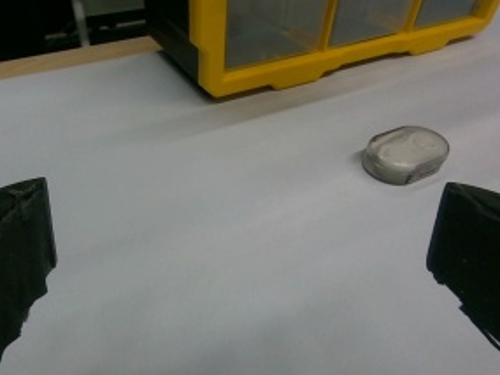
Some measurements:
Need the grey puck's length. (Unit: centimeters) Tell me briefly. The maximum extent of the grey puck is roughly 6.6 cm.
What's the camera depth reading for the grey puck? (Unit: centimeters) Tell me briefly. The grey puck is at a depth of 27.0 cm.
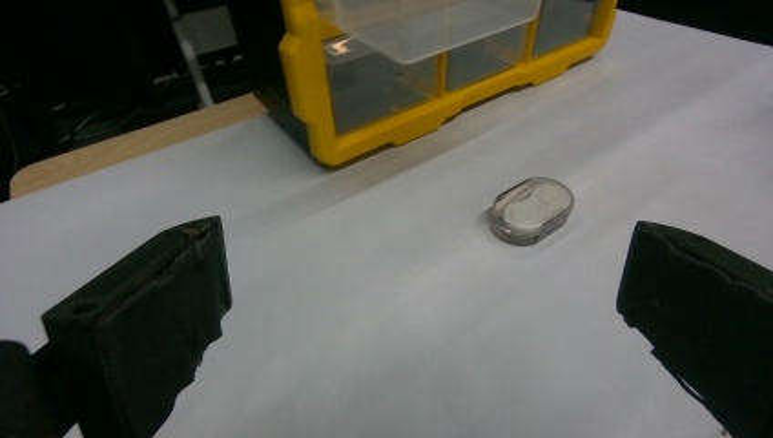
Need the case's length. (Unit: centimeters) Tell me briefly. The maximum extent of the case is roughly 6.8 cm.
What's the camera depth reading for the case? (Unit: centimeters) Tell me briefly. The case is at a depth of 27.4 cm.
